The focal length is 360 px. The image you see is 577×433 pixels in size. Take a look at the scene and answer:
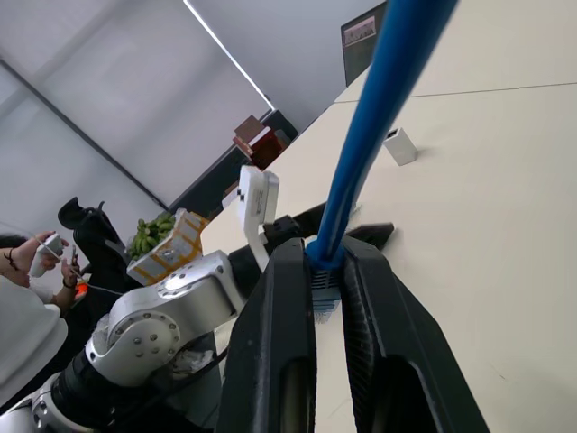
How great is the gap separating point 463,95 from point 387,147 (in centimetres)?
10.9

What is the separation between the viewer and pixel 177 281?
0.926ft

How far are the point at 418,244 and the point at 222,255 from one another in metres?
0.156

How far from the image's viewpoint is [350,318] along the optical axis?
7.4 cm

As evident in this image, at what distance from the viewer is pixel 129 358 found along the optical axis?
0.843 feet

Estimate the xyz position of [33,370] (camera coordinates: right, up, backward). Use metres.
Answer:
(-0.617, -0.364, -0.861)

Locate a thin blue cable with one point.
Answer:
(380, 99)

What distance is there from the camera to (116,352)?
25.3cm

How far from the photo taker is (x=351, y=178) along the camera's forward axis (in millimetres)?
63

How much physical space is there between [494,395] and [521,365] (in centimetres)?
2.0

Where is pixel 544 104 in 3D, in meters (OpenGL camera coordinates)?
(0.211, 0.096, -0.286)

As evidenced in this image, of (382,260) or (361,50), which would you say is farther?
(361,50)

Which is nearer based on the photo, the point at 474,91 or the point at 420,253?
the point at 420,253

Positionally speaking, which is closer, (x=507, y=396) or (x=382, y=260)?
(x=382, y=260)

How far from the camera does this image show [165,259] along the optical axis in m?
1.409

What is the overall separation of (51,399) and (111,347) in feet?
0.218

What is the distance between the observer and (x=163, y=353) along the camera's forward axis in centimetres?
26.5

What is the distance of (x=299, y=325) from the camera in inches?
2.44
